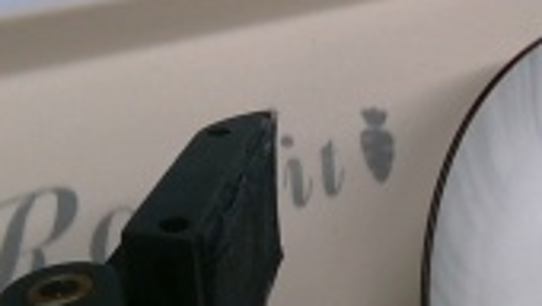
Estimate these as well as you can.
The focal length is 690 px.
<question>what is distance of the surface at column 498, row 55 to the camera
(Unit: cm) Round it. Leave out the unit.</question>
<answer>18</answer>
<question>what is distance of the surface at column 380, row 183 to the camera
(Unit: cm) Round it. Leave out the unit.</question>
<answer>16</answer>
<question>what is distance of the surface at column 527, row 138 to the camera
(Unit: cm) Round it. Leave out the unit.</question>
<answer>15</answer>
